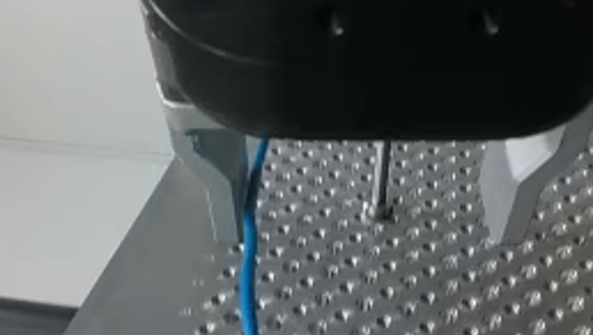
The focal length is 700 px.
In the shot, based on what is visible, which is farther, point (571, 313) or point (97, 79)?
point (97, 79)

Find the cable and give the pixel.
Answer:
[251, 294]

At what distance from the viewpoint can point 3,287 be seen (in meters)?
1.285

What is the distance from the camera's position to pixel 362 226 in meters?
0.386

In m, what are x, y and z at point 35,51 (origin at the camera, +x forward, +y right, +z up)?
(1.506, -0.552, 0.246)

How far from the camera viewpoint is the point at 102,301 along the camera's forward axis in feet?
1.106

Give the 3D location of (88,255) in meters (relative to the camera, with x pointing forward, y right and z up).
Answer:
(1.363, -0.403, -0.172)

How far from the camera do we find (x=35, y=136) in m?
1.641

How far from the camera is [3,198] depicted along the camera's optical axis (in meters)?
1.503

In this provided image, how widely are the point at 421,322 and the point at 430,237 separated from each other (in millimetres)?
64

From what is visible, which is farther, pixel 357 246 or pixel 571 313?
pixel 357 246

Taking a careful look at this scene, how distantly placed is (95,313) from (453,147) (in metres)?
0.245

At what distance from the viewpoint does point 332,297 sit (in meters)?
0.340

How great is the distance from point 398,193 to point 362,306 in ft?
0.303

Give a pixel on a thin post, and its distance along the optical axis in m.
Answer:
(384, 177), 0.382 m

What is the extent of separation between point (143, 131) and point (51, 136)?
230 millimetres

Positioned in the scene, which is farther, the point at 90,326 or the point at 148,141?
the point at 148,141

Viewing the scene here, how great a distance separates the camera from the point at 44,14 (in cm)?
145.0

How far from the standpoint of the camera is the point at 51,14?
1.447 m
